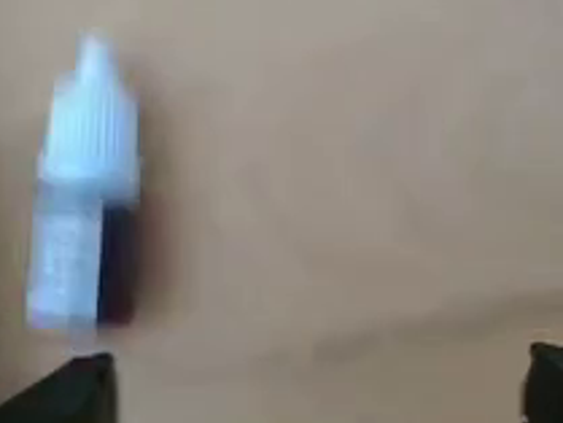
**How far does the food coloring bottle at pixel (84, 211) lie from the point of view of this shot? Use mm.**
Roughly 146mm

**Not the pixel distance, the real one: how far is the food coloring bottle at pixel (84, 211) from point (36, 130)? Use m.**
Roughly 0.025m

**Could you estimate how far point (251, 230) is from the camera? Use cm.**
Roughly 15.2cm

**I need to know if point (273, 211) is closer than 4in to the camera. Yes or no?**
No

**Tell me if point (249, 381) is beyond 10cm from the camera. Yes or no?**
Yes

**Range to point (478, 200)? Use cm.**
Roughly 14.5cm

